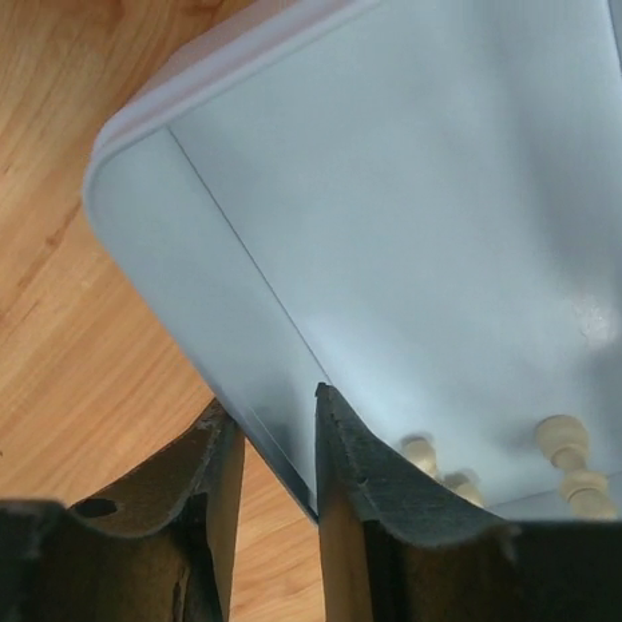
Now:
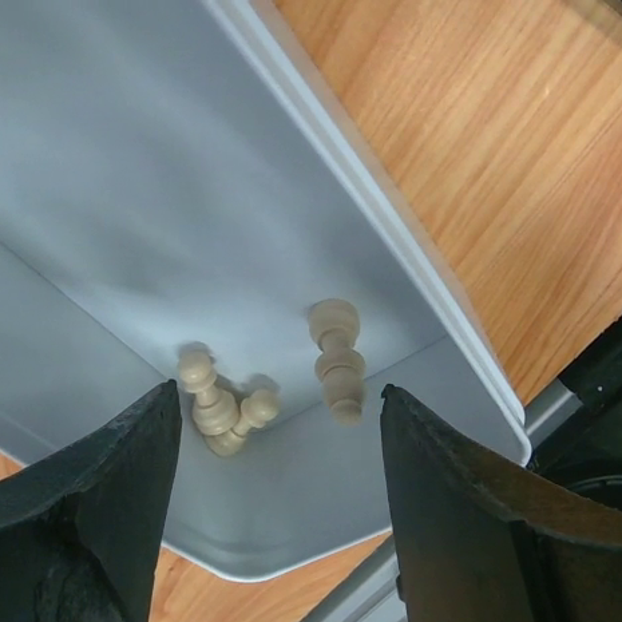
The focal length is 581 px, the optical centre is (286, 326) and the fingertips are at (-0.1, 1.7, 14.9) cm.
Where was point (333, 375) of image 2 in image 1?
[582, 496]
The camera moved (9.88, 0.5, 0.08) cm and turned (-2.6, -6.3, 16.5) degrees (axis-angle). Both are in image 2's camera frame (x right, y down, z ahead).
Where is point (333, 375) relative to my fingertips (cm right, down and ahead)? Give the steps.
Match in image 1: (582, 496)
Lens distortion: small
Without the rotation = (582, 496) rotated by (2.6, 6.3, -16.5) degrees = (699, 373)
Parallax in x = 699 - 333 = 366 px
Pixels from centre = 699 - 286 = 413 px
Depth = (focal length · move right - pixels from centre · move ahead) / parallax = (581 · 9.88 - 413 · 0.08) / 366 = (5740.28 - 33.04) / 366 = 5707.24 / 366 = 15.6 cm
Right of the camera = (x - centre x) · depth / focal length = (333 - 286) · 15.6 / 581 = 1.3 cm
Down from the camera = (y - centre y) · depth / focal length = (375 - 326) · 15.6 / 581 = 1.3 cm
From the fingertips = (right, down, depth) - fingertips = (1.3, 1.3, 15.6) - (-0.1, 1.7, 14.9) = (1.4, -0.4, 0.7) cm
Between the fingers? maybe
